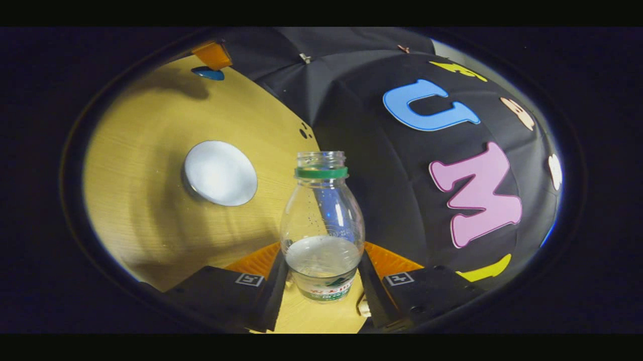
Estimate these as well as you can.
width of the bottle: 5.7 cm.
